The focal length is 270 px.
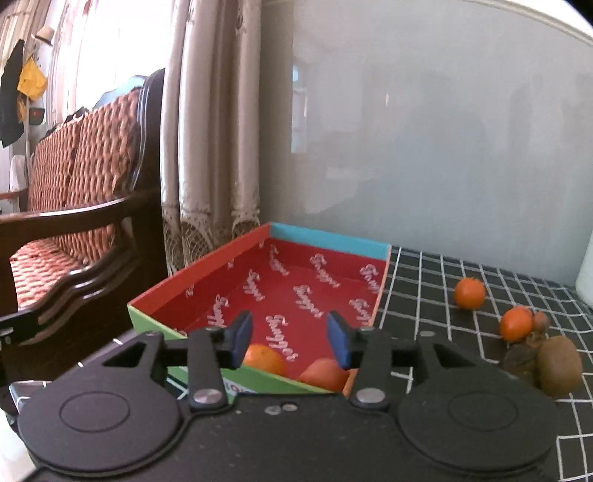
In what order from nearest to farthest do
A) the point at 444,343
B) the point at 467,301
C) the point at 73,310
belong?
the point at 444,343, the point at 467,301, the point at 73,310

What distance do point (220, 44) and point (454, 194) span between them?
536 millimetres

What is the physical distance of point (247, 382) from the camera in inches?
5.46

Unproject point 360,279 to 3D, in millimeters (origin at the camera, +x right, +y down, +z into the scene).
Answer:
(84, 33, 335)

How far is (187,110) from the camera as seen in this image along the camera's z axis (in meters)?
0.427

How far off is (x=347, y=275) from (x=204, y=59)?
45.7cm

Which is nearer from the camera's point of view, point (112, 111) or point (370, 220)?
point (370, 220)

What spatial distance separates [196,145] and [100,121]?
46.4 centimetres

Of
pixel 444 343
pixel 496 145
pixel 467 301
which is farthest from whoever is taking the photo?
pixel 496 145

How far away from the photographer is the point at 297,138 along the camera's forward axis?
514 mm

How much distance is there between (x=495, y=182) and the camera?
37.3 centimetres

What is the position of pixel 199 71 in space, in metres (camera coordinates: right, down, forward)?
(-0.171, -0.332, 0.405)

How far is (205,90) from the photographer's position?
431mm

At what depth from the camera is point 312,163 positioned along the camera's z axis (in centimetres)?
51.8

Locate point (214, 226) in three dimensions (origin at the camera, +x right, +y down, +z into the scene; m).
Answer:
(-0.162, -0.054, 0.552)

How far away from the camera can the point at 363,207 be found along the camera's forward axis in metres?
0.501

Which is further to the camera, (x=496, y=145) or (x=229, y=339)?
(x=496, y=145)

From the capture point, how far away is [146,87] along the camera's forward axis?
0.498 metres

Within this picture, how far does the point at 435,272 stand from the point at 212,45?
1.865 feet

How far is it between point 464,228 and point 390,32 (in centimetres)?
38.6

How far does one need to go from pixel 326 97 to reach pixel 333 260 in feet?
1.064

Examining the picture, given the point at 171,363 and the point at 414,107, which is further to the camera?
the point at 414,107

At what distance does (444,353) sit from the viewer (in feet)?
0.245
